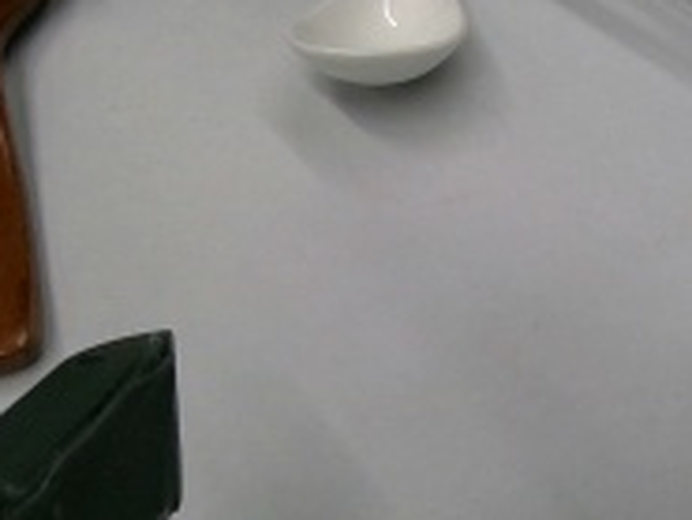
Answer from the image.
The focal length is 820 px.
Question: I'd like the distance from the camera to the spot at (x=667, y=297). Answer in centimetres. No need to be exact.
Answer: 15 centimetres

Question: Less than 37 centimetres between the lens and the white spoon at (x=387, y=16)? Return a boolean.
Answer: True

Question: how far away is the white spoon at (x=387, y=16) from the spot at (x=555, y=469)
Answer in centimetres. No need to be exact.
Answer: 12 centimetres

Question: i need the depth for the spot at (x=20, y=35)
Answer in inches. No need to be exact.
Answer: 10 inches

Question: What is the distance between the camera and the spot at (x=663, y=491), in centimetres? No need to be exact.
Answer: 13 centimetres

